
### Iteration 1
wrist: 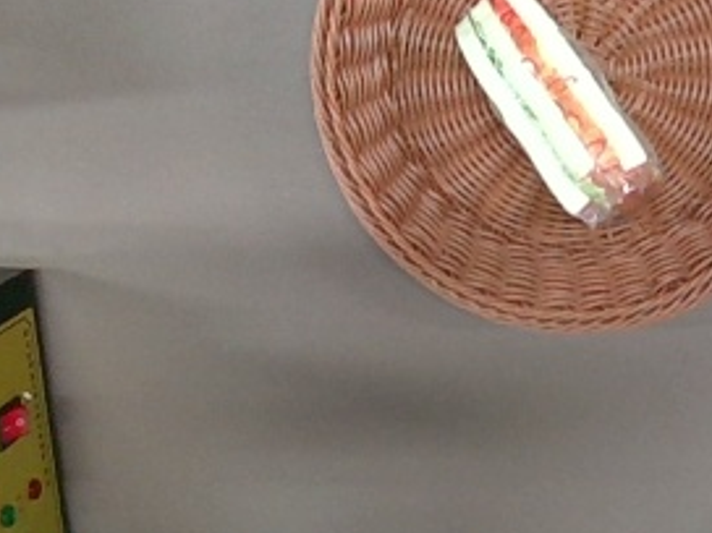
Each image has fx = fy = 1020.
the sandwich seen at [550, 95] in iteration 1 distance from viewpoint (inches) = 20.4
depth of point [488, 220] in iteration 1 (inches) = 24.6

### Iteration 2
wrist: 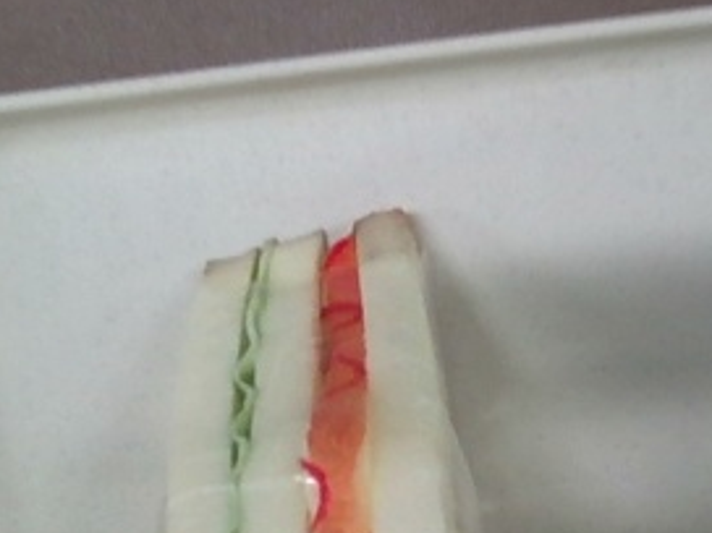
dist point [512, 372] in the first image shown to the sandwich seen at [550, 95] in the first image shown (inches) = 8.3
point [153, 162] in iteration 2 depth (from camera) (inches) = 8.8
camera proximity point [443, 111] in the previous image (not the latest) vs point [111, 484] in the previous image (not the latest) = point [443, 111] in the previous image (not the latest)
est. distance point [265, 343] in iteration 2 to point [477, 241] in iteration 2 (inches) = 2.0
